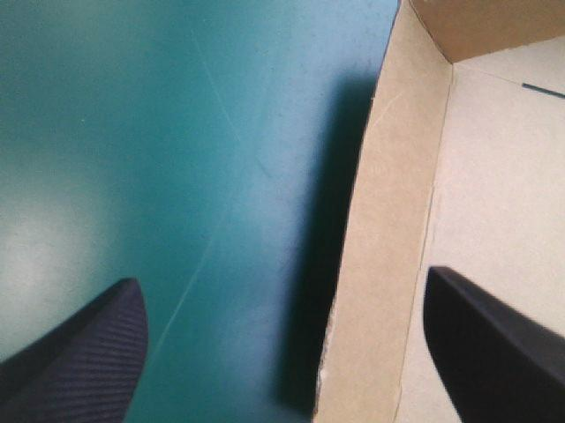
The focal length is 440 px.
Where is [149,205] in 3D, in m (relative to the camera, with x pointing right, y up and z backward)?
(-0.088, -0.011, -0.298)

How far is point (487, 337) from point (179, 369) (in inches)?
9.82

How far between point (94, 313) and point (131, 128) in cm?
22.6

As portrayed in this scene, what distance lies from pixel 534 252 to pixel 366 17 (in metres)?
0.23

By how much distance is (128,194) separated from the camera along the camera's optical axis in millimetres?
298

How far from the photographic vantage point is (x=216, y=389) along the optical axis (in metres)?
0.30

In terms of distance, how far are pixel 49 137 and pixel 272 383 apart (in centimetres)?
22.3

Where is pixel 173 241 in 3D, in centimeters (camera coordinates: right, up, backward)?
(-7.2, -3.5, -29.9)

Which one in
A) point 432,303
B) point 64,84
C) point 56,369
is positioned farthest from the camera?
point 64,84

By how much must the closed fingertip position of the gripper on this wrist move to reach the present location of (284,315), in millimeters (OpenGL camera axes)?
(2, -58, -190)

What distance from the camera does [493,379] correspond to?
86mm

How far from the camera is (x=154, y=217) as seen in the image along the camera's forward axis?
0.978 ft

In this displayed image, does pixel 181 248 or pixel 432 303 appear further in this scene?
pixel 181 248

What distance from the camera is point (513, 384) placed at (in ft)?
0.26

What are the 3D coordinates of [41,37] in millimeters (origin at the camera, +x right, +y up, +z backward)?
(-162, 104, -301)

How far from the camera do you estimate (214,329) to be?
0.986 ft

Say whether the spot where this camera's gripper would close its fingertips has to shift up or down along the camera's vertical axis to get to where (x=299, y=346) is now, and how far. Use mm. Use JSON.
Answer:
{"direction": "down", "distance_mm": 80}

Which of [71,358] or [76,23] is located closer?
[71,358]

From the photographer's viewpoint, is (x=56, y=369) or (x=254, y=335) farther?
(x=254, y=335)

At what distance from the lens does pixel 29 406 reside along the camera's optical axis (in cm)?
6.7

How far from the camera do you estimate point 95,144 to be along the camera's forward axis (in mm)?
294

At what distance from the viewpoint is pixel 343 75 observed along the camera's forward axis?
333 millimetres

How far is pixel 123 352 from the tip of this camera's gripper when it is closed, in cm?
4.2

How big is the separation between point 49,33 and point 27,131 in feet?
0.24

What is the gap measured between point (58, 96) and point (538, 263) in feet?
1.24

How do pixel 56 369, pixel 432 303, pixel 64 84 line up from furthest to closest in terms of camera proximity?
pixel 64 84
pixel 432 303
pixel 56 369

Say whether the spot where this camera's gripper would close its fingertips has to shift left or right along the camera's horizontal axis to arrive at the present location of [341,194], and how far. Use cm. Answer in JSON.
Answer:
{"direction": "right", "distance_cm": 4.5}
